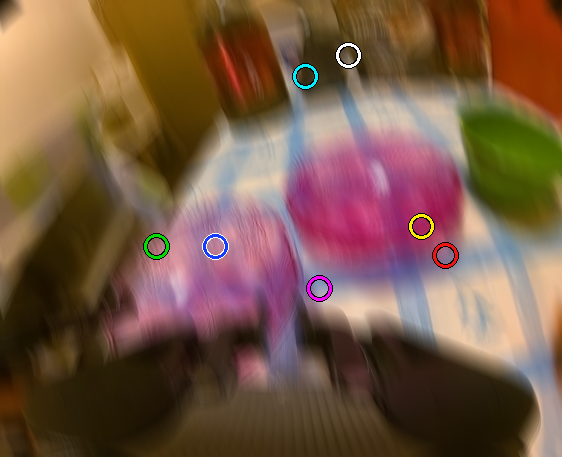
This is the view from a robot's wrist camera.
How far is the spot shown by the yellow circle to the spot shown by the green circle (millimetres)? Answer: About 245 mm, straight-line.
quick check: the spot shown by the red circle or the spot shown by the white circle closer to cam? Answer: The spot shown by the red circle.
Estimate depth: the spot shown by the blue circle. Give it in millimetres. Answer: The camera is 221 mm from the spot shown by the blue circle.
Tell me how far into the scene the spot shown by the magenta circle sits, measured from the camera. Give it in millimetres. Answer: That's 237 mm.
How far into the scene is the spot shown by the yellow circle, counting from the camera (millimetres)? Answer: Somewhere near 225 mm.
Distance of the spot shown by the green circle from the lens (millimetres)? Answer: About 216 mm from the camera.
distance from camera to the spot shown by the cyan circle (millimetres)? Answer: The depth is 497 mm.
